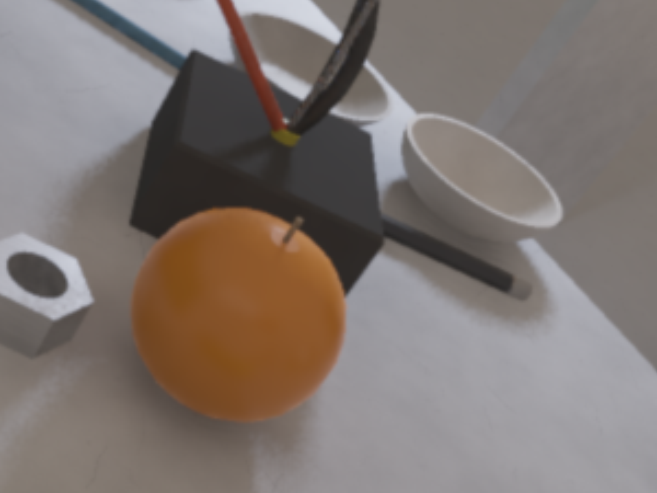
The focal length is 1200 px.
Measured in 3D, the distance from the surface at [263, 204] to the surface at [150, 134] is 0.095 m.
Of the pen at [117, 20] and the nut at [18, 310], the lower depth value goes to the nut.
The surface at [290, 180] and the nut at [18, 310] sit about 0.149 m from each other.
